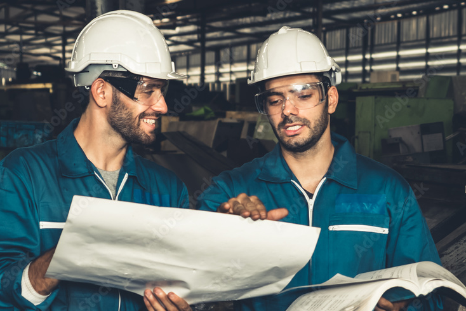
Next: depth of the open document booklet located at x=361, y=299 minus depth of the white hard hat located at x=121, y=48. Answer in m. -0.40
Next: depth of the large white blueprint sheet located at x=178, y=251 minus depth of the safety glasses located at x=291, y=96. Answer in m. -0.47
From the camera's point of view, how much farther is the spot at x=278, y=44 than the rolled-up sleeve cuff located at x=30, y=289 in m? 0.38
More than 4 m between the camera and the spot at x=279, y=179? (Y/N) N
